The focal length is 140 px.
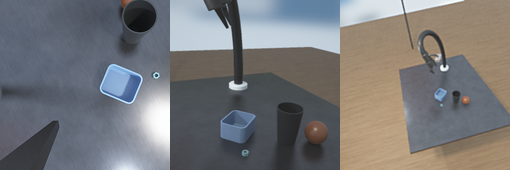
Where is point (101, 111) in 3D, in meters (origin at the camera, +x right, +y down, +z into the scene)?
(0.050, 0.077, 0.407)

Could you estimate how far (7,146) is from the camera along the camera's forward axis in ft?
1.492

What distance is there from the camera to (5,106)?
0.458m

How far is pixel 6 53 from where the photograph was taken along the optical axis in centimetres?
46.0

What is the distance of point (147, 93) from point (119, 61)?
12.4 centimetres

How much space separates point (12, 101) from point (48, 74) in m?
0.132

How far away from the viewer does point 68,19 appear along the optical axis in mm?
429

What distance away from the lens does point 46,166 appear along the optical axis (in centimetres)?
43.3

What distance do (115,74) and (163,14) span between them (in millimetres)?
224

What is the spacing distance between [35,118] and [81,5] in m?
0.357

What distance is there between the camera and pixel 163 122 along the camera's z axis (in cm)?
37.5

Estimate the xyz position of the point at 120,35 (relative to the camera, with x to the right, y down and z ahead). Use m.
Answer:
(0.103, -0.143, 0.401)

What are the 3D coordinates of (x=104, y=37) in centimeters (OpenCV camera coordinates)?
(6.0, -13.9, 40.9)

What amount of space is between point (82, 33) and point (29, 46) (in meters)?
0.158

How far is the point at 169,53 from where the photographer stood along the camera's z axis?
1.229ft

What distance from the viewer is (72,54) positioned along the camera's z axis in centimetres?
42.5

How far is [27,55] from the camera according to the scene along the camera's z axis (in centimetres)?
44.9
